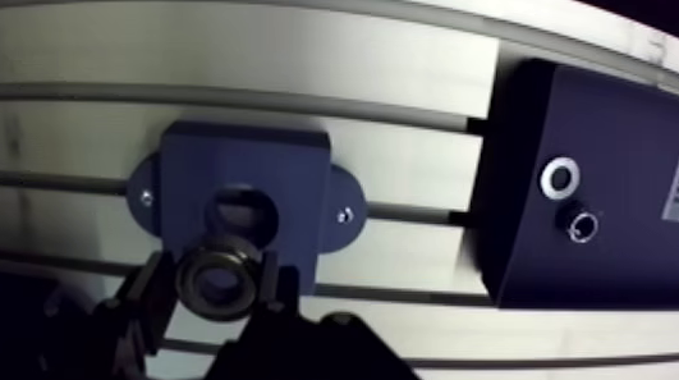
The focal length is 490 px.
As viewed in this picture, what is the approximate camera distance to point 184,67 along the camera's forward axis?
0.21 metres

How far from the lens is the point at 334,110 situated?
234 millimetres

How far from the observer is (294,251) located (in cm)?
22.6

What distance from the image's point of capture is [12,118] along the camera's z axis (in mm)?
215

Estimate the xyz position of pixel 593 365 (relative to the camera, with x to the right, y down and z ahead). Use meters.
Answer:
(0.189, 0.124, 0.308)

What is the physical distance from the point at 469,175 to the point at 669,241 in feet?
0.50

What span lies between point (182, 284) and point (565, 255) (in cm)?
20.8

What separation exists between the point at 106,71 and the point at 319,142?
10.8 cm

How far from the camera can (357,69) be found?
8.72 inches

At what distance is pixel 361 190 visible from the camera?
23.7cm

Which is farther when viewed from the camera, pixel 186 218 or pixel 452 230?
pixel 452 230

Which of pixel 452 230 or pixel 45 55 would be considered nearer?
pixel 45 55

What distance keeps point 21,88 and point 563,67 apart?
266 millimetres

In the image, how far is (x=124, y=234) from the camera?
24.4cm

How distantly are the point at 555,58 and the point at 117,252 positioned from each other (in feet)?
0.83

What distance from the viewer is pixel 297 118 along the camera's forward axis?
22.9 cm

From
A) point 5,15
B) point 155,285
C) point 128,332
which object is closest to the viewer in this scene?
point 128,332

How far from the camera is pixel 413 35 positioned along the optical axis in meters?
0.22

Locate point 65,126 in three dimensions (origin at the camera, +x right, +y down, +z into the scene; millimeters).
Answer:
(-138, -35, 220)

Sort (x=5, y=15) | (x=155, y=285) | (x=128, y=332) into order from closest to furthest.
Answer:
(x=128, y=332) → (x=155, y=285) → (x=5, y=15)

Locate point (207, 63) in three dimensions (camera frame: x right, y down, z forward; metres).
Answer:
(-0.060, -0.059, 0.215)

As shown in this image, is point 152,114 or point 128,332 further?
point 152,114

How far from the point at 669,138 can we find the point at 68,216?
34.2 centimetres
